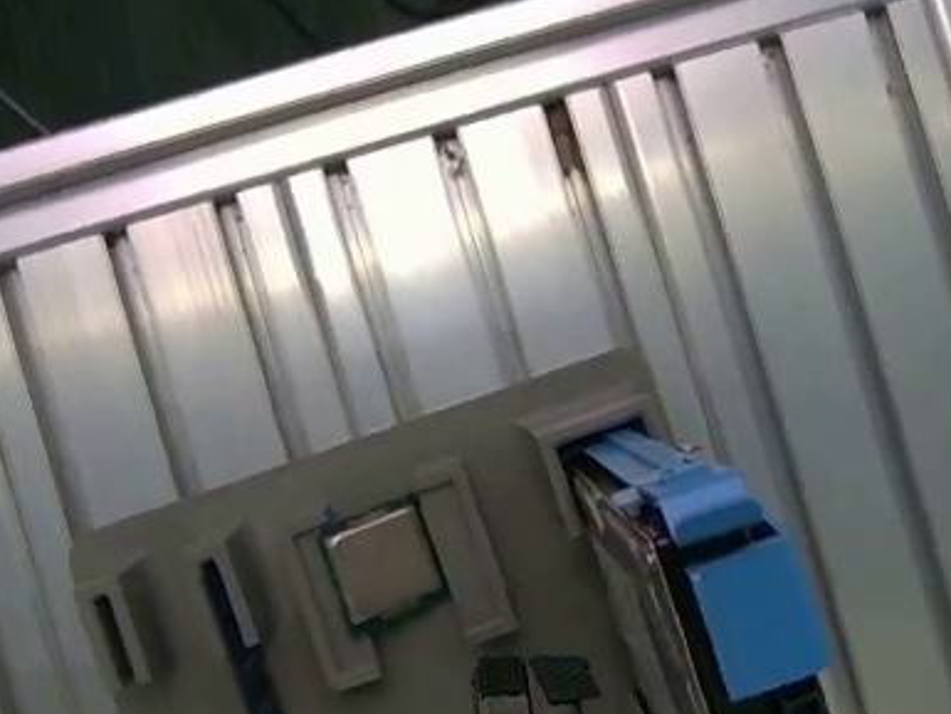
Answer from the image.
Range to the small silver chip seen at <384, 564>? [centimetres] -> 32.2 centimeters
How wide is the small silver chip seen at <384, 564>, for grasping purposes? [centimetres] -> 3.3 centimeters
